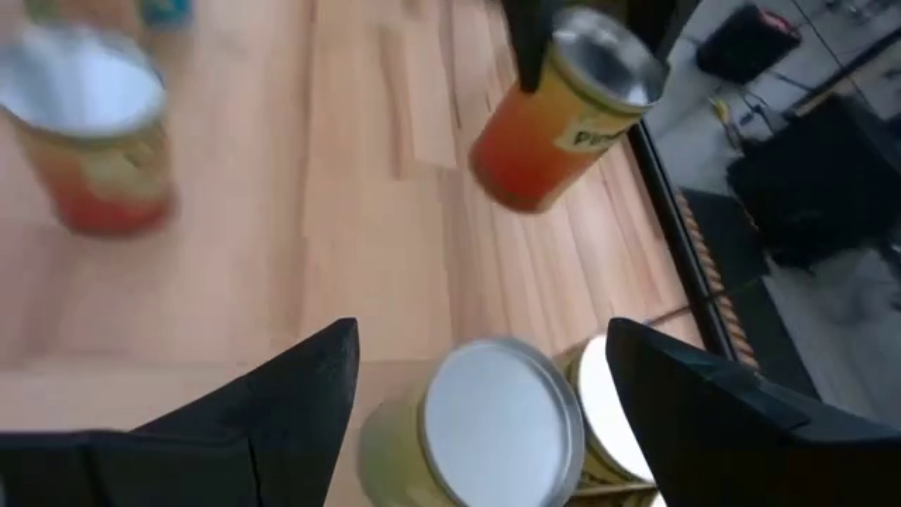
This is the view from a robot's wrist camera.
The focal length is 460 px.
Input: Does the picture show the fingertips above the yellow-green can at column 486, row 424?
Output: Yes.
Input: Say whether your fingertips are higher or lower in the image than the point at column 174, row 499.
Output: Higher.
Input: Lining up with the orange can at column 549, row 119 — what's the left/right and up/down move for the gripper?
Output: 0.043 m right and 0.039 m up.
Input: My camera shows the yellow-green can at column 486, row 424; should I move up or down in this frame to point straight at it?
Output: Down.
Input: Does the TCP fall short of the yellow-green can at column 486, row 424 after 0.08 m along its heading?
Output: No.
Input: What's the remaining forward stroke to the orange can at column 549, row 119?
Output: 0.156 m.
